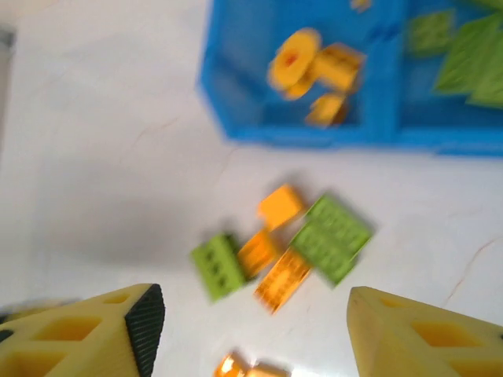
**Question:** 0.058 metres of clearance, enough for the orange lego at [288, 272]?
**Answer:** yes

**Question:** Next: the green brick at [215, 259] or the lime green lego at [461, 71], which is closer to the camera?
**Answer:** lime green lego

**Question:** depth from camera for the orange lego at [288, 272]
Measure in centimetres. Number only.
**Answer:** 31.6

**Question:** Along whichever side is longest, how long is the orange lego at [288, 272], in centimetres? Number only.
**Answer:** 6.4

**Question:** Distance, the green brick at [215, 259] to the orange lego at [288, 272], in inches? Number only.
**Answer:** 3.2

